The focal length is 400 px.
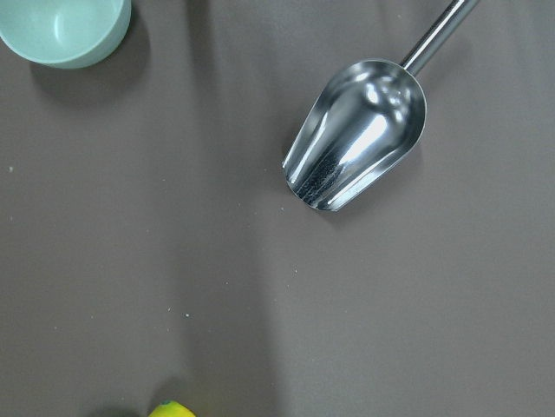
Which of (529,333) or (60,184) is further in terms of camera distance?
(60,184)

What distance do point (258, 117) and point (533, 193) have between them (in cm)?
27.2

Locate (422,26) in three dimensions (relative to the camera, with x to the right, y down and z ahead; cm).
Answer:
(14.2, -17.8, 39.5)

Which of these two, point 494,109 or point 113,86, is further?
point 113,86

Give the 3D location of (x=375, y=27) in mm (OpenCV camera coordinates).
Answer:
(97, -179, 400)

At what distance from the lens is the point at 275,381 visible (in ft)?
1.275

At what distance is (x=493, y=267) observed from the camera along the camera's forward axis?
0.375 meters

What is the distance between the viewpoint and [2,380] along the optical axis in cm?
41.5

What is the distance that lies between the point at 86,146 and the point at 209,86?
5.69 inches

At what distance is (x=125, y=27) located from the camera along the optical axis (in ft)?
1.293

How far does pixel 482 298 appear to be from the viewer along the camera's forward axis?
1.229 feet

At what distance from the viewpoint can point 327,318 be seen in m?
0.387

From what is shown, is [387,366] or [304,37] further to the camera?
[304,37]

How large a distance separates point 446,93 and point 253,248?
0.791 ft

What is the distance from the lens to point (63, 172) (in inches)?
16.62

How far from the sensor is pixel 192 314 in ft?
1.312

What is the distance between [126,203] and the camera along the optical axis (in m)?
0.413

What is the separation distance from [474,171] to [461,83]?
8.6 cm

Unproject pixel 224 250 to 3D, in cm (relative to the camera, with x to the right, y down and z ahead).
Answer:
(-5.4, 4.3, 40.1)

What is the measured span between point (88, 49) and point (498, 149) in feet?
1.297

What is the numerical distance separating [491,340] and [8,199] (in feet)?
1.662
